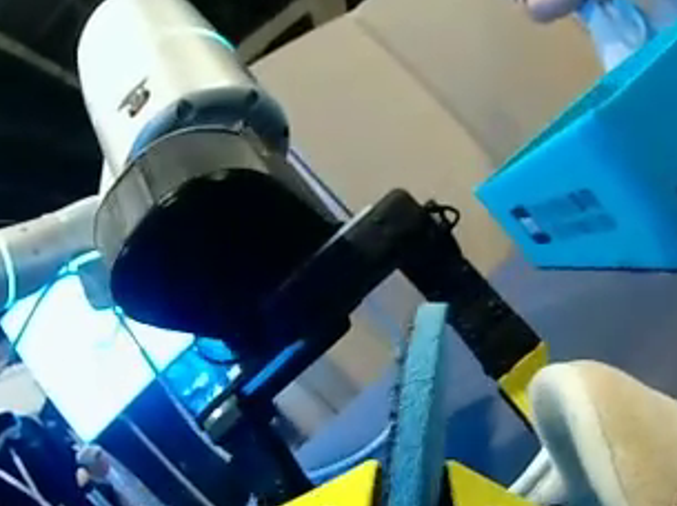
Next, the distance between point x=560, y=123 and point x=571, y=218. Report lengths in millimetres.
The distance is about 294 millimeters.

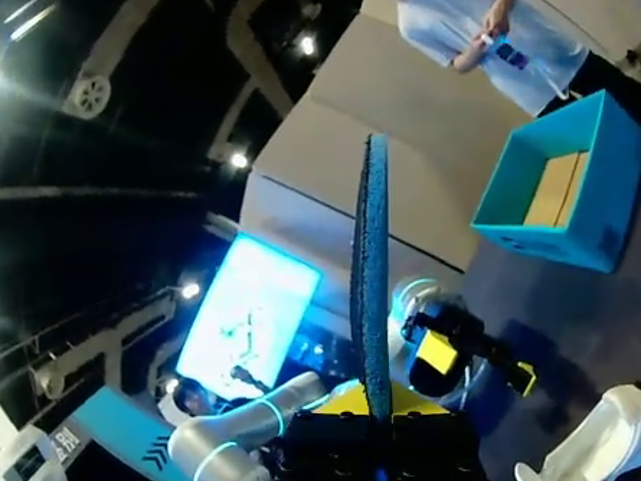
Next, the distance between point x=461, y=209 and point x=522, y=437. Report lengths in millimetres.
The distance is about 1758 millimeters.

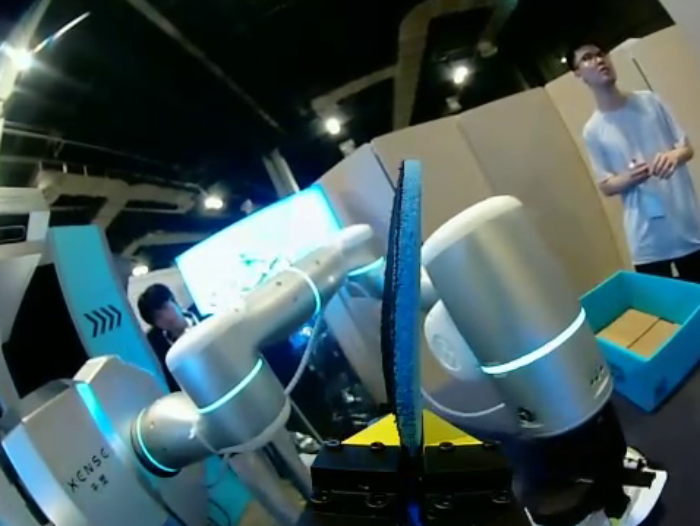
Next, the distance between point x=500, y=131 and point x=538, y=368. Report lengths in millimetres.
The distance is about 2231 millimeters.

